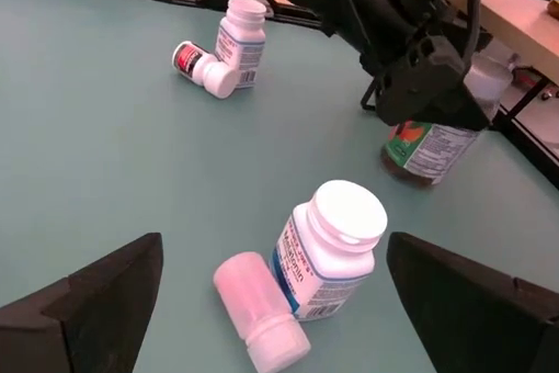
quick check: the white bottle seen at 322,260 left or right of the tool tip
Going by the photo, right.
how far from the white-capped bottle seen at 240,35 are the gripper tips right now
0.296 metres in a straight line.
Self-check: in my camera frame, up or down to aim at the white bottle seen at 322,260?
Down, in the image.
What advance is still needed to bring the fingertips level with the white bottle seen at 322,260?
About 0.059 metres.
